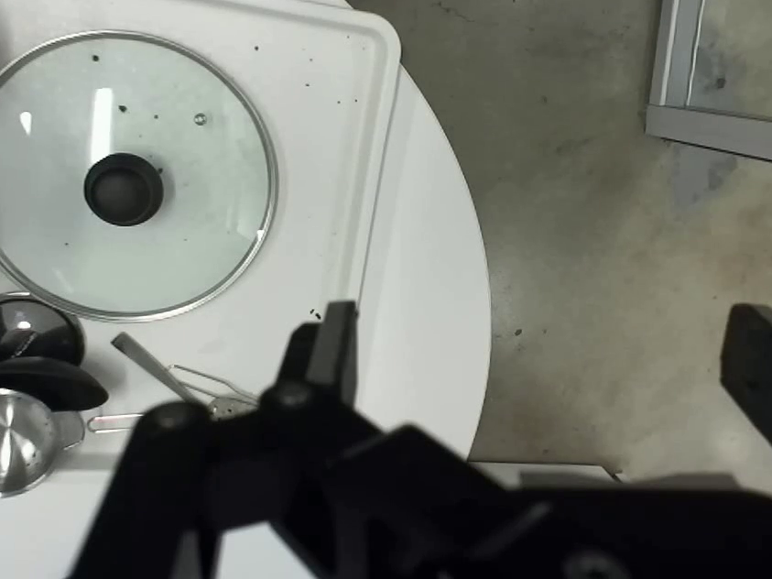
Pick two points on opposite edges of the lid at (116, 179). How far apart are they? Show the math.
Actual size ≈ 24.2 cm
Edge pixels: (68, 309), (168, 42)
Size in pixels = √((168 − 68)² + (309 − 42)²) = 285 px
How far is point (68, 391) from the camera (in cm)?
54.7
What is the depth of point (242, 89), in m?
0.563
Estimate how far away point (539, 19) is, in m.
1.259
